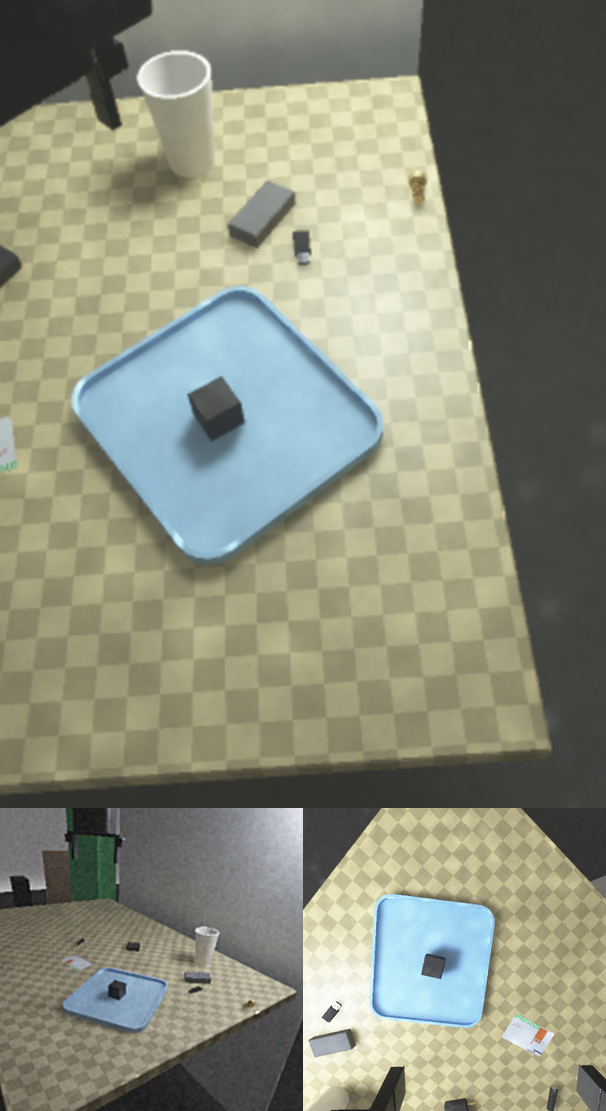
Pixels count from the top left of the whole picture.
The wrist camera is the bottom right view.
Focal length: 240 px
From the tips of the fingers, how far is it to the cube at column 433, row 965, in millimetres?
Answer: 286 millimetres
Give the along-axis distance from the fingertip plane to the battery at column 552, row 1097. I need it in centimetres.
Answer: 29.9 centimetres
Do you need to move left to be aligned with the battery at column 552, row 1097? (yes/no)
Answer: no
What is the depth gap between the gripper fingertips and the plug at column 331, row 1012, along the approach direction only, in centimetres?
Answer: 30.5 centimetres
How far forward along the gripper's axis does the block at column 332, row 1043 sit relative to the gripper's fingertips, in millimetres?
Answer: 292 millimetres
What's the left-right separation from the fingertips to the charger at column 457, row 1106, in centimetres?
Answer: left by 1.9 centimetres
